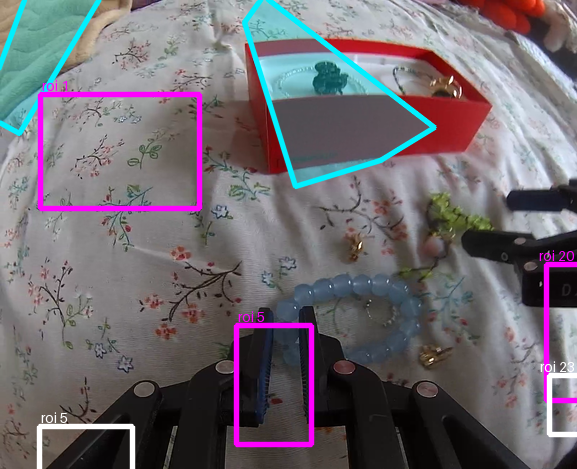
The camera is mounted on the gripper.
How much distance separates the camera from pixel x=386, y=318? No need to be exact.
5 in

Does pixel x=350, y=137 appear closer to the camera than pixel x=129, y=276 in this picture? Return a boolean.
False

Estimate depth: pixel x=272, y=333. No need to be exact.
4 in

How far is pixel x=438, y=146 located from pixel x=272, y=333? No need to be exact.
7 in

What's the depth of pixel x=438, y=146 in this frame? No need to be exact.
7 in

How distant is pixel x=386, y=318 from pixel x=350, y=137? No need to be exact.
4 in

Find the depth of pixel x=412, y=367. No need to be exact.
5 in

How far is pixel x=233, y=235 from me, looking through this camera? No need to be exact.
6 in

